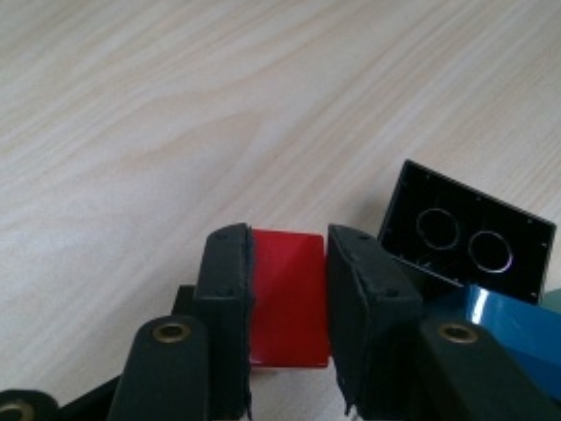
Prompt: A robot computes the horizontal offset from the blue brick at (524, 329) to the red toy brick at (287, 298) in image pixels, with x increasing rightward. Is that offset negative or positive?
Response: Negative.

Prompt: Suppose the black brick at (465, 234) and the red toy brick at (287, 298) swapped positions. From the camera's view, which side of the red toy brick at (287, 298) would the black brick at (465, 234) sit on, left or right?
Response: Left.

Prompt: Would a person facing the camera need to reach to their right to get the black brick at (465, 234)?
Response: No.

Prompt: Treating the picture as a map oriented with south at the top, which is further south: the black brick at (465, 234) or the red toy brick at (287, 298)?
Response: The black brick.

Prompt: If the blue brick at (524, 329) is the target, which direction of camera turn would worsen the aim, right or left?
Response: Left.

